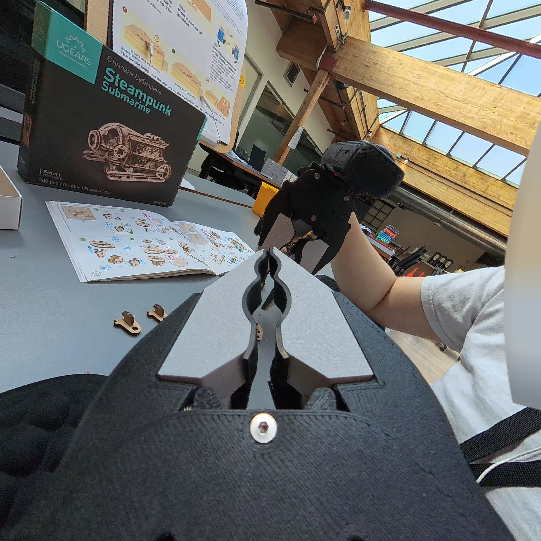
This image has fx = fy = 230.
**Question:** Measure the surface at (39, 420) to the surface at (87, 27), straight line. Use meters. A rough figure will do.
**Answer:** 0.51m.

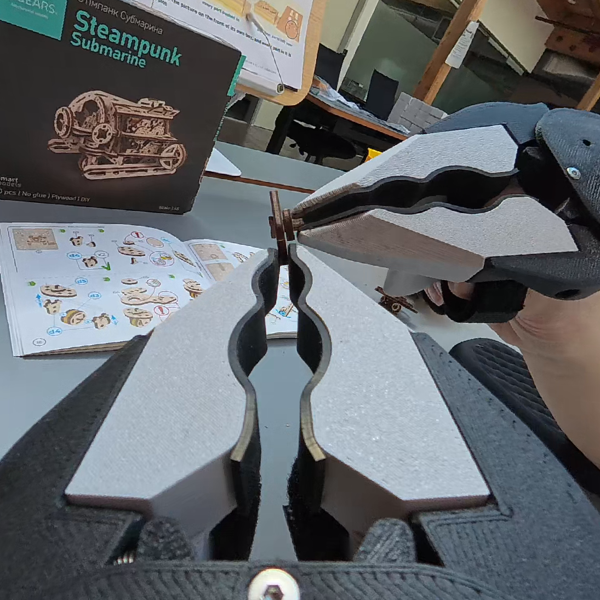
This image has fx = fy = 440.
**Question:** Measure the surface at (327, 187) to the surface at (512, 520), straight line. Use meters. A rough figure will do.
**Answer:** 0.12m.

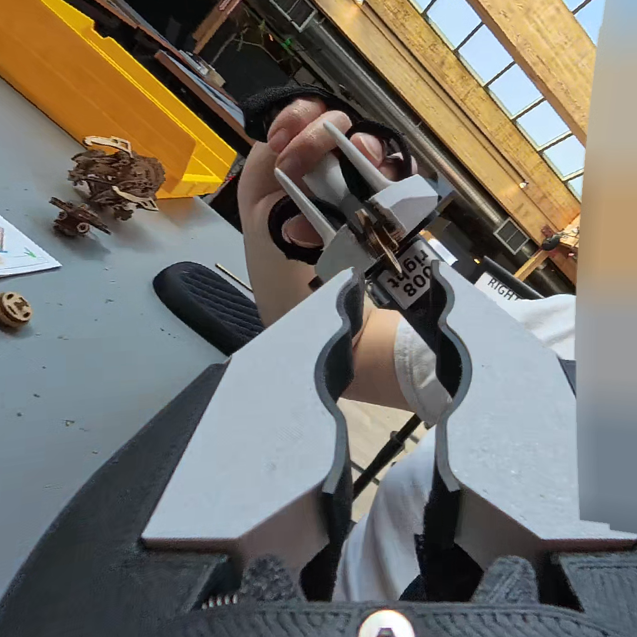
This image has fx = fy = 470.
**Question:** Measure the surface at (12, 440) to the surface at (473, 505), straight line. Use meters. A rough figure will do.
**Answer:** 0.24m.

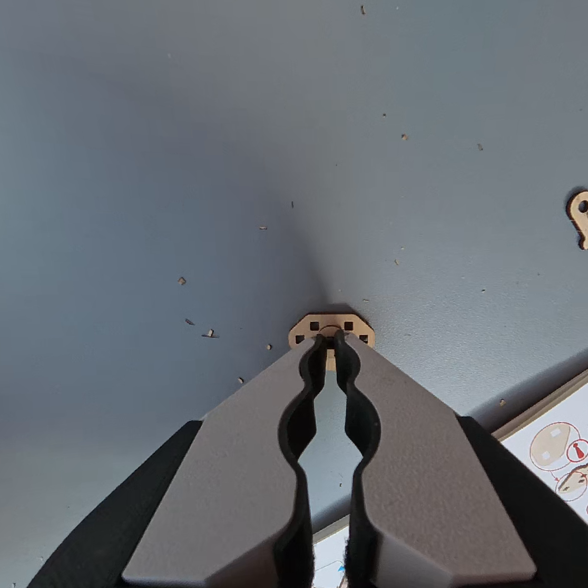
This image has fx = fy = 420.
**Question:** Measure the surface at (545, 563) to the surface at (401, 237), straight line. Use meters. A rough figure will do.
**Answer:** 0.12m.

